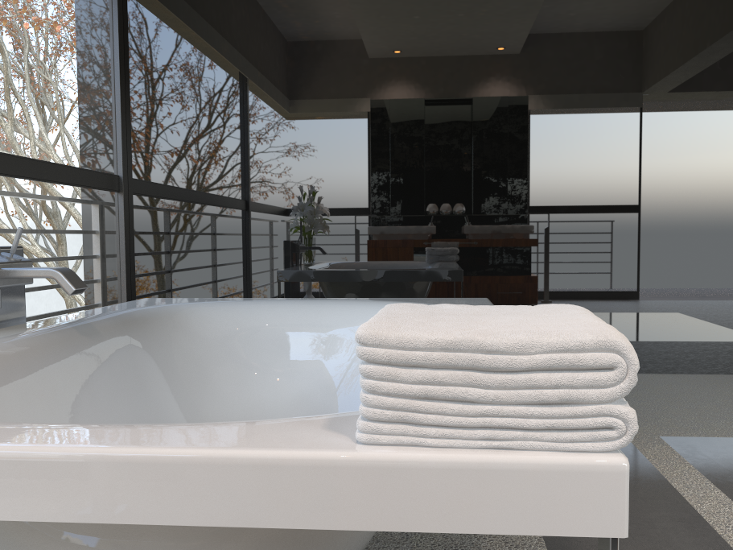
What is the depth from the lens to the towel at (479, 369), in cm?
91.6
